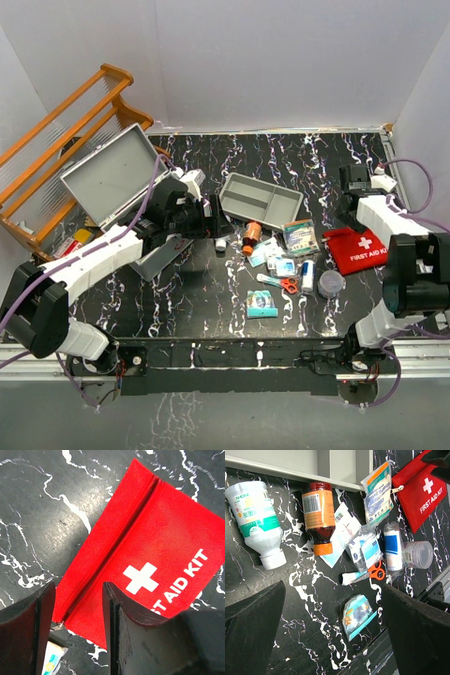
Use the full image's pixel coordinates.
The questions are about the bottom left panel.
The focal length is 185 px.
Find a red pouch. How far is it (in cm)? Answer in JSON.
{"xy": [163, 543], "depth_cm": 17.9}
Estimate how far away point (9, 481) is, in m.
0.19
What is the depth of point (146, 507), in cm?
17.6
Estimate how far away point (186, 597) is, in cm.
19.0
